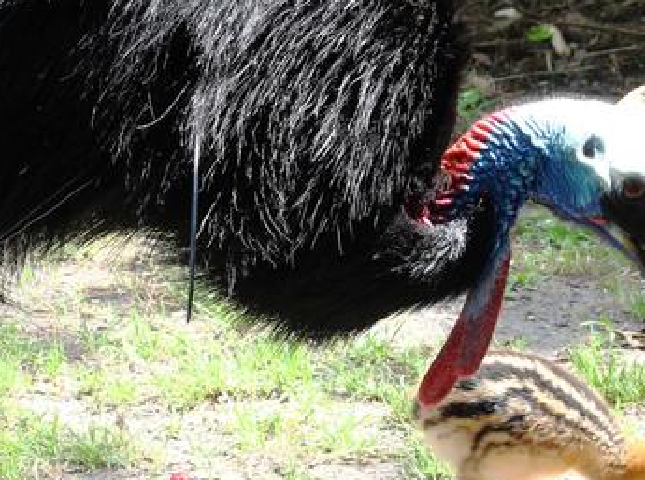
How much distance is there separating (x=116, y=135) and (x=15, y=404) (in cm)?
201

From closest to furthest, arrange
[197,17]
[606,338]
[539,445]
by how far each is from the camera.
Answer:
[197,17]
[539,445]
[606,338]

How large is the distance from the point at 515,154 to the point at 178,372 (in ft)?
6.17

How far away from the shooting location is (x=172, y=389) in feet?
16.1

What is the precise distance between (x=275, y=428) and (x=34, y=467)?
24.0 inches

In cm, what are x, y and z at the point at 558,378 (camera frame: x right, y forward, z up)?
(53, 412, -31)

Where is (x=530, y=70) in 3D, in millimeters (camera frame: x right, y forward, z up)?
(894, 7979, 734)

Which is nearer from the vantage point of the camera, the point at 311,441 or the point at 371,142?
the point at 371,142

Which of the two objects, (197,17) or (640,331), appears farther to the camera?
(640,331)

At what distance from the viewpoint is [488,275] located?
11.1 ft

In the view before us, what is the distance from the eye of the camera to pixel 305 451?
458 centimetres

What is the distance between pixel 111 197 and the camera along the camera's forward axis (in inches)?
122

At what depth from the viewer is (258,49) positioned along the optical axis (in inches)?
118

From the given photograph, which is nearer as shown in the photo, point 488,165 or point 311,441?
point 488,165

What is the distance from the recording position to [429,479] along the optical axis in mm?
4439

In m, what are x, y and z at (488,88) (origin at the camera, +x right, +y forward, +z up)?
(0.65, 7.27, 0.59)

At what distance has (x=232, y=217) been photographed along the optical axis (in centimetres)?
308

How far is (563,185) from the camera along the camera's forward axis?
3.37 m

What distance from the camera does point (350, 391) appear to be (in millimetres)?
4907

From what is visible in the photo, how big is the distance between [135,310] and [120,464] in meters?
0.99

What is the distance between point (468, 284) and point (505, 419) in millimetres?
683

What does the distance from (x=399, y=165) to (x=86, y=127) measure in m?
0.55

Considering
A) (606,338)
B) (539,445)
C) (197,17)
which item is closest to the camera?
(197,17)
